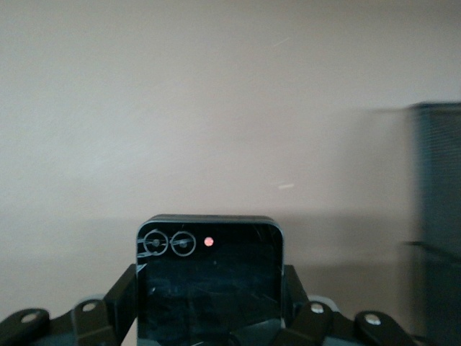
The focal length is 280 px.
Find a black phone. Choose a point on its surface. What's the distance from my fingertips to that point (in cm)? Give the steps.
Where the fingertips would meet: pixel (213, 275), depth ~ 16.4 cm
Black phone: pixel (210, 269), depth ~ 13.9 cm
Forward = object depth - fingertip depth = 13.9 - 16.4 = -2.5 cm
Right of the fingertips ~ 0.0 cm
Down from the fingertips ~ -1.2 cm
Distance = sqrt(forward**2 + right**2 + down**2) = sqrt((-2.5)**2 + 0.0**2 + (-1.2)**2) = 2.8 cm
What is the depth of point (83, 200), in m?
0.257
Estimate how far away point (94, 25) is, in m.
0.261
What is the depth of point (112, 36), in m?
0.262
